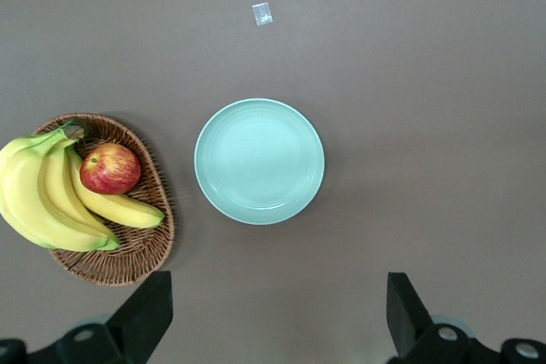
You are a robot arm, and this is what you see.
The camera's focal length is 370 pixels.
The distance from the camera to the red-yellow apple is twenty inches.
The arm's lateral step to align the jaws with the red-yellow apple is ten inches left.
